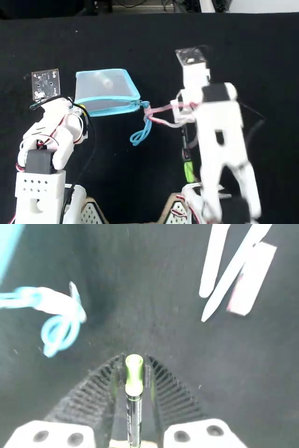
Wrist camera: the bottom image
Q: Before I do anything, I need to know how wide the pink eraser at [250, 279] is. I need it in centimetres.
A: Somewhere near 2.4 centimetres.
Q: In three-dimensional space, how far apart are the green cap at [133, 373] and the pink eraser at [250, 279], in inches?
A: 5.9 inches
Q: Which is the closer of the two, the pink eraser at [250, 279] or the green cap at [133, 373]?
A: Going with the green cap.
